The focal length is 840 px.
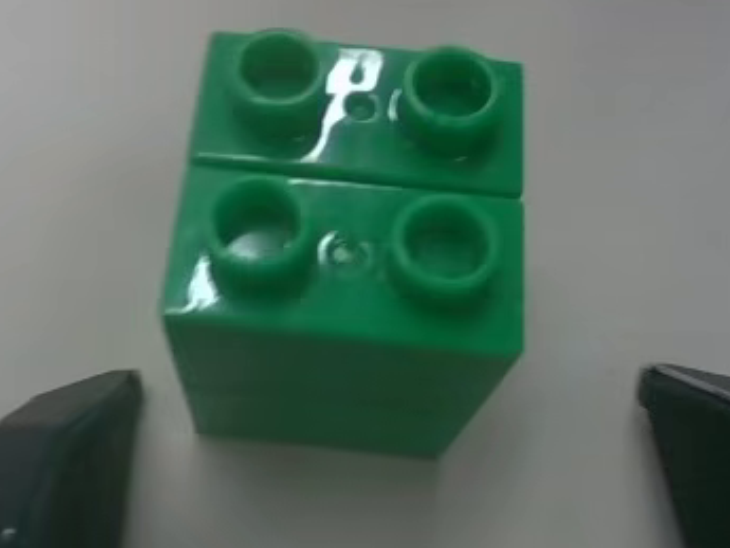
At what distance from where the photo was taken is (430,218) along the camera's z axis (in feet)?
0.254

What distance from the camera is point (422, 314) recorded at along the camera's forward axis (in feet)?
0.247

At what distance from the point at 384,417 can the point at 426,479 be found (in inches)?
0.64

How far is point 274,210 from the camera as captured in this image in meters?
0.078

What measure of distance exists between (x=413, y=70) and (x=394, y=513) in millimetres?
49

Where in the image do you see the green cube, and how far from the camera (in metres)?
[352,269], 0.077 metres

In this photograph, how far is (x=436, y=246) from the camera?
79 mm

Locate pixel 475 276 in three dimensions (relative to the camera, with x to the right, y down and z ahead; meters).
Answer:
(0.009, 0.000, 0.073)

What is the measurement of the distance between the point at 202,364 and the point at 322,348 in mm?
14

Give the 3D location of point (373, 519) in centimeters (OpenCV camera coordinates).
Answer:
(0.1, 2.8, 9.4)

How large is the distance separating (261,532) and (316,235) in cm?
3.7

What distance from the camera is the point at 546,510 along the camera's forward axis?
97mm

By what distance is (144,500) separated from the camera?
0.093 m

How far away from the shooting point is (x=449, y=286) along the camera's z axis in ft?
0.238

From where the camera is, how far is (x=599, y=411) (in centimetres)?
10.3
